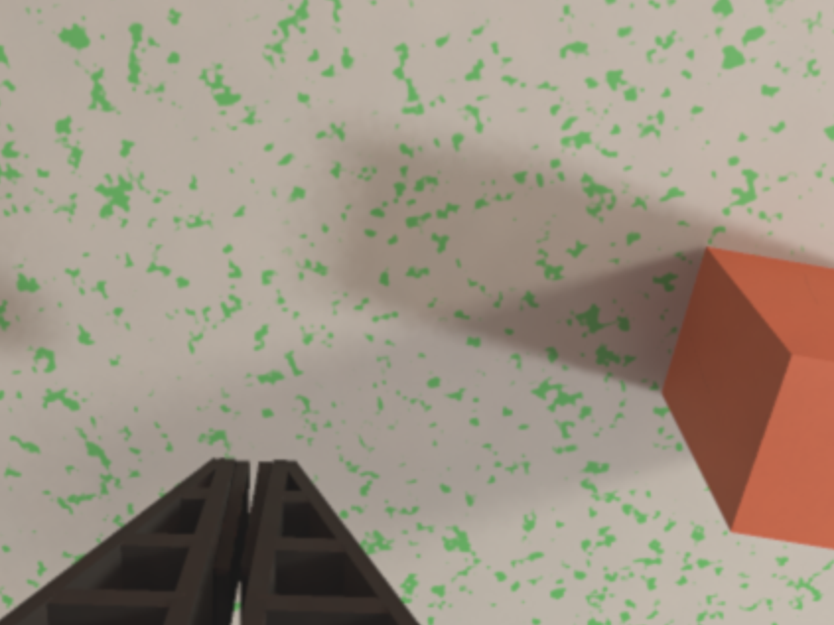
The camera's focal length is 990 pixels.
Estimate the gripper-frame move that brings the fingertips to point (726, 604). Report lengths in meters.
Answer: Right 0.073 m, down 0.037 m, forward 0.022 m
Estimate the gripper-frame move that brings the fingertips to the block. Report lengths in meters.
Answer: Right 0.067 m, up 0.018 m, back 0.011 m
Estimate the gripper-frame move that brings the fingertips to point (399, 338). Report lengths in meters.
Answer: Right 0.020 m, up 0.010 m, forward 0.023 m
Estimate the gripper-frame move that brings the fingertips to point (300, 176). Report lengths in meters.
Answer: Right 0.005 m, up 0.035 m, forward 0.023 m
